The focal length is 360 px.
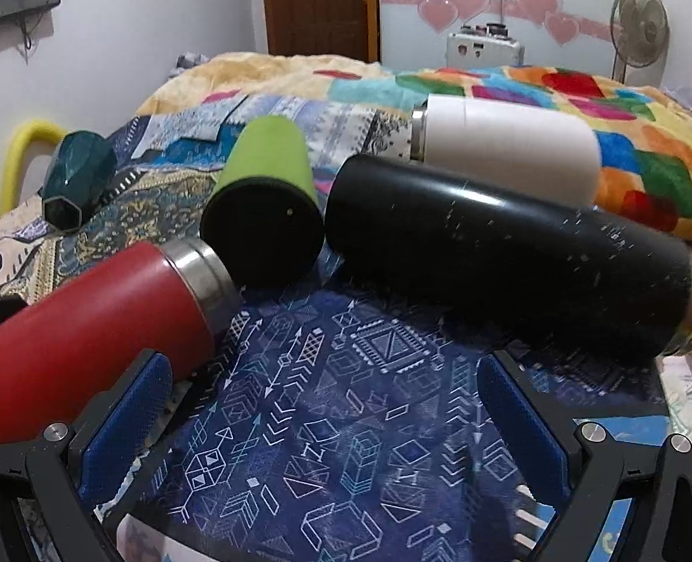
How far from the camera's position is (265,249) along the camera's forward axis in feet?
0.606

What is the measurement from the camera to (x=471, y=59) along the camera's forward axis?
54.80 inches

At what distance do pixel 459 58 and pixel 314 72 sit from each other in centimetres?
117.4

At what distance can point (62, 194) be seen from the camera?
0.767ft

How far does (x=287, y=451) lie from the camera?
12.4 cm

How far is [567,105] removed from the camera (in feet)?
2.150

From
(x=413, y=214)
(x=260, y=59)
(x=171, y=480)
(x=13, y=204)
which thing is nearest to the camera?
(x=171, y=480)

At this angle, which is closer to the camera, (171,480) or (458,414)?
(171,480)

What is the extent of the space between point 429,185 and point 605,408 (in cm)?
13.7

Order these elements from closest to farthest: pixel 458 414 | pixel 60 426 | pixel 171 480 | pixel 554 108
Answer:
pixel 60 426 → pixel 171 480 → pixel 458 414 → pixel 554 108

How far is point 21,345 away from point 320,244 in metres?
0.148

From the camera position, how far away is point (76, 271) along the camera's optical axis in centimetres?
21.7

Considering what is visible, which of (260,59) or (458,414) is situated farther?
(260,59)

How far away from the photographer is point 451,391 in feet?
0.485

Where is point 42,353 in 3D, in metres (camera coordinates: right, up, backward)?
(-0.101, -0.027, -0.090)

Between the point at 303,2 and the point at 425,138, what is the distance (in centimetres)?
273.6

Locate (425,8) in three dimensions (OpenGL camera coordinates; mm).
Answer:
(468, 1477, -1559)

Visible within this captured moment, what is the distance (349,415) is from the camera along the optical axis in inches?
5.45

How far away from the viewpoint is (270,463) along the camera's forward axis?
0.120 metres

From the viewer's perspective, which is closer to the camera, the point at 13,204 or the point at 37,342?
the point at 37,342

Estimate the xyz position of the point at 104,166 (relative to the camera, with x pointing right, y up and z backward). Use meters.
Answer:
(-0.233, 0.107, -0.283)

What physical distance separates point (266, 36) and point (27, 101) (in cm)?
206.2
